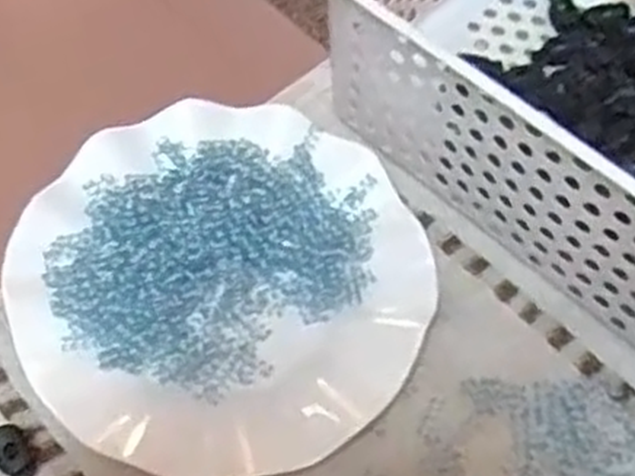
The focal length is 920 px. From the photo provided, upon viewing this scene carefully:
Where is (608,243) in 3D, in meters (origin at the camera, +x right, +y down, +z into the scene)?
(0.118, 0.002, 0.382)

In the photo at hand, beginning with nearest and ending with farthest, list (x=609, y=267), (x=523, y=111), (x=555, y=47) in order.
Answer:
(x=523, y=111)
(x=609, y=267)
(x=555, y=47)

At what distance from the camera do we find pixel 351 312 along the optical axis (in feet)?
1.385

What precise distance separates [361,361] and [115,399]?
0.352ft

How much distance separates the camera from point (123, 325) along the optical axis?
403 millimetres

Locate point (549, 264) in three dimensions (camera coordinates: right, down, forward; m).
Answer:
(0.106, 0.012, 0.429)

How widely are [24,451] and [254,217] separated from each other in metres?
0.142

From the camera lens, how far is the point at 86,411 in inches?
15.02

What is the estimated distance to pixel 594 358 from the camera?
16.72 inches

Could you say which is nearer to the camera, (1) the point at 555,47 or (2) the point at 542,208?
(2) the point at 542,208

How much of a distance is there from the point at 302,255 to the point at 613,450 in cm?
15.7

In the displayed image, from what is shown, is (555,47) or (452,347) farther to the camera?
(555,47)

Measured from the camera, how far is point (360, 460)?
0.394 m

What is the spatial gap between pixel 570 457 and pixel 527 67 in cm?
20.6

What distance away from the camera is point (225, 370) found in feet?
1.338

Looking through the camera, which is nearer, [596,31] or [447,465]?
[447,465]

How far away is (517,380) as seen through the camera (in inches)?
16.41

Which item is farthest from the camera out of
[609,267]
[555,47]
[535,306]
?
[555,47]

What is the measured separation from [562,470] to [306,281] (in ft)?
0.443

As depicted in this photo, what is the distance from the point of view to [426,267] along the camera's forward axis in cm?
41.9

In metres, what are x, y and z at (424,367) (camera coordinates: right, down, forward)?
(0.047, 0.058, 0.416)

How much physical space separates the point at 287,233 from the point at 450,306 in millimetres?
83

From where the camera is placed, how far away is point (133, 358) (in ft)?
1.319
